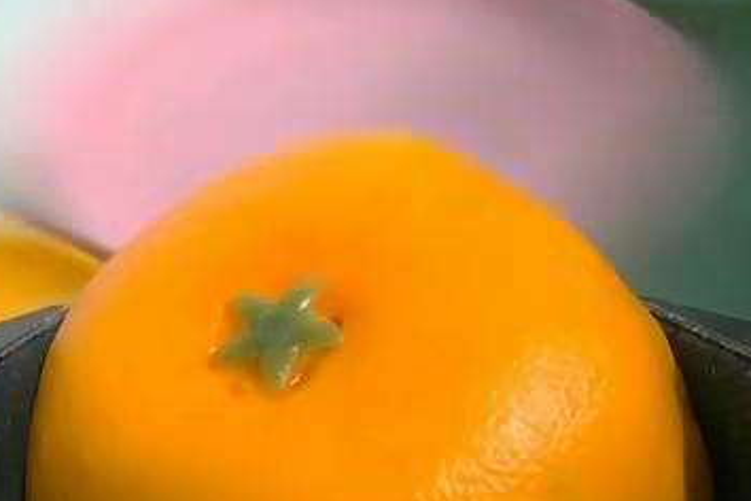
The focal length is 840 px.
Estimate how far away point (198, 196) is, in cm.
9.4
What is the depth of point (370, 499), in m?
0.067
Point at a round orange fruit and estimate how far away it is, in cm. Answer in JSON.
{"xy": [368, 487], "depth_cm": 6.7}
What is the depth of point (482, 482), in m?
0.067
